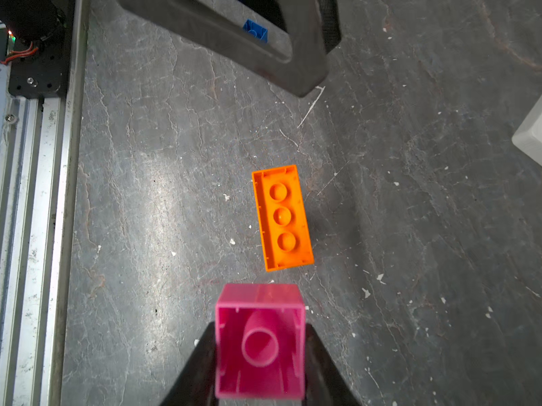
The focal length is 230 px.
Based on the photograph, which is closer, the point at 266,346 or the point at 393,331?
the point at 266,346

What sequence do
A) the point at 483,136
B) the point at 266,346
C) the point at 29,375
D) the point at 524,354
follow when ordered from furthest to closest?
the point at 483,136, the point at 524,354, the point at 29,375, the point at 266,346

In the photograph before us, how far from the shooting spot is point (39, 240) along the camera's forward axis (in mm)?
270

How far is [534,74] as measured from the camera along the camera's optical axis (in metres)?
0.33

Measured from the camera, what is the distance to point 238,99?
0.31 metres

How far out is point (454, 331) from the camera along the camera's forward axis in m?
0.27

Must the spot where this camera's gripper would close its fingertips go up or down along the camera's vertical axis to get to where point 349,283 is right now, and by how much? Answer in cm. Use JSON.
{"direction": "down", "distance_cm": 3.8}

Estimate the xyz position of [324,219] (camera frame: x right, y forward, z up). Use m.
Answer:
(0.065, 0.285, -0.019)

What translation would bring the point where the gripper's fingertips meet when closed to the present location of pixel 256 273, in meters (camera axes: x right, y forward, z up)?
(-0.015, 0.177, -0.027)

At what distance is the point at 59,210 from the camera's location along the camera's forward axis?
277 mm

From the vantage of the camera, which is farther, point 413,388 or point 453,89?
point 453,89

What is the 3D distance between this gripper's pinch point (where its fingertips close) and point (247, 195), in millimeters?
203

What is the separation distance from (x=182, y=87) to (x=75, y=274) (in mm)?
257

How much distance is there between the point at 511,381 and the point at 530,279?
0.11 meters

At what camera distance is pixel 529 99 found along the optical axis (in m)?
0.32

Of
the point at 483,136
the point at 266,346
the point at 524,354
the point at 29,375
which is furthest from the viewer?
the point at 483,136

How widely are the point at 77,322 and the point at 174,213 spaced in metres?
0.16

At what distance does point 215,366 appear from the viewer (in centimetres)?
7.8

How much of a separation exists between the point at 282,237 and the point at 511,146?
1.171ft

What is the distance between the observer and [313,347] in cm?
7.7

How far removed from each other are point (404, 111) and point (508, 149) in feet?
0.46

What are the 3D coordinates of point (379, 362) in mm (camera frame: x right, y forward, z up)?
(122, 260, -168)

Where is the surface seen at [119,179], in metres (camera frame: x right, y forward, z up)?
(-0.194, 0.286, 0.028)

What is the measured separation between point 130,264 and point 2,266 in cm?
14.9

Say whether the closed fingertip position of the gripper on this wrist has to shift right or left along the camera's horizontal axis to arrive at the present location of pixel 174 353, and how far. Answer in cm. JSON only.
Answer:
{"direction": "left", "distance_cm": 10.7}

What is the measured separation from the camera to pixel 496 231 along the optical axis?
28.9cm
